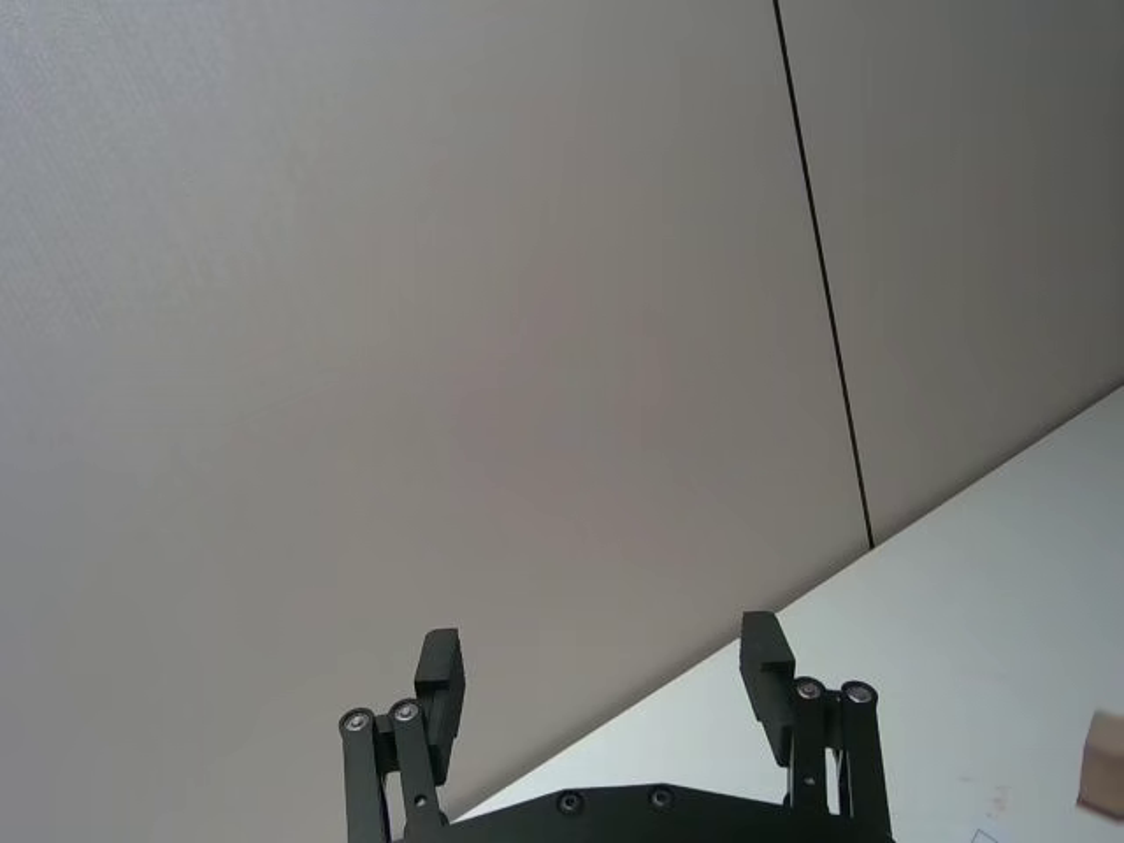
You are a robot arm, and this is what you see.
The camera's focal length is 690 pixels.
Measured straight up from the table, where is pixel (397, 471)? Its height is 4.5 inches.
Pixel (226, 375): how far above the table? Its height is 7.4 inches.
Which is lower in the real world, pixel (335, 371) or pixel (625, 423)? It's pixel (625, 423).
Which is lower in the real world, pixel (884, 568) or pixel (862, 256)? Pixel (884, 568) is lower.
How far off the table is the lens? The camera is at 12.4 inches.
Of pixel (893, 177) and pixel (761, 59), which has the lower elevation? It's pixel (893, 177).
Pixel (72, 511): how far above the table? It's 5.8 inches up.
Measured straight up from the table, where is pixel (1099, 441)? It's 0.0 inches up.
